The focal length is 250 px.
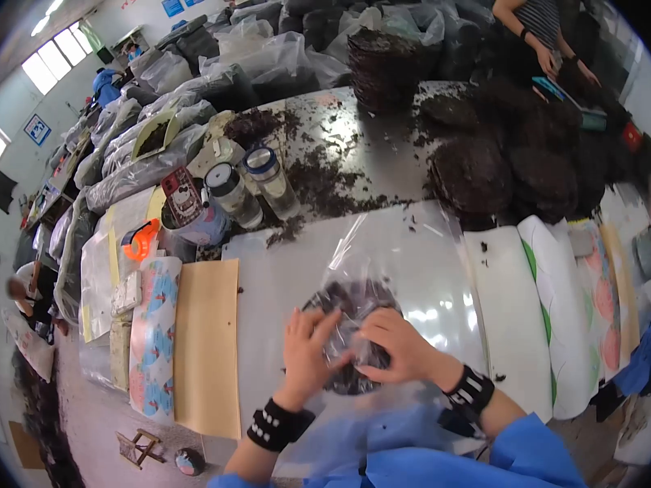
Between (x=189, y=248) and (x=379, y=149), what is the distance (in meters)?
0.58

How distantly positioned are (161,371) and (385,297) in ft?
1.69

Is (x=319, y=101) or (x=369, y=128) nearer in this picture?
(x=369, y=128)

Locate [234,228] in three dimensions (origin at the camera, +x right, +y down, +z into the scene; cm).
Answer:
(-23.0, -4.0, 60.3)

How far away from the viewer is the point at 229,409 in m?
0.41

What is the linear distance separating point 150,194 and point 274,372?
70.4cm

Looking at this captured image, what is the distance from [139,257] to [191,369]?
36.0 cm

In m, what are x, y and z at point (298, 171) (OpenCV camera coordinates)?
(-0.072, -0.194, 0.647)

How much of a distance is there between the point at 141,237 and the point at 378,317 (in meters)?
0.68

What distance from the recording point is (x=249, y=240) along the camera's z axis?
0.59 meters

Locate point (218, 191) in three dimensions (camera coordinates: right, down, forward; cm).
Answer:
(-21.4, -10.6, 46.0)

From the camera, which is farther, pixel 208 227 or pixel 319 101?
pixel 319 101

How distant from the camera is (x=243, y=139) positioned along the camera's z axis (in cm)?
69.7

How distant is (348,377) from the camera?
0.35 meters

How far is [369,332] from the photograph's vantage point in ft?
1.06

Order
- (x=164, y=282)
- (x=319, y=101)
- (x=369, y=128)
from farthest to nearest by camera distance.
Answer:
(x=319, y=101) > (x=369, y=128) > (x=164, y=282)

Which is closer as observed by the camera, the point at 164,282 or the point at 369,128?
the point at 164,282

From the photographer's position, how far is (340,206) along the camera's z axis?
586mm

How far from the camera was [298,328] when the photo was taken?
1.141 feet

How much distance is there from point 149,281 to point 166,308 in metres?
0.10

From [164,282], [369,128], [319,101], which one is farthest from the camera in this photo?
[319,101]

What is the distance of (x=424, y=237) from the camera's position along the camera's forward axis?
52.4 cm

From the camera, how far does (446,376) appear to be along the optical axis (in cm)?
29.5
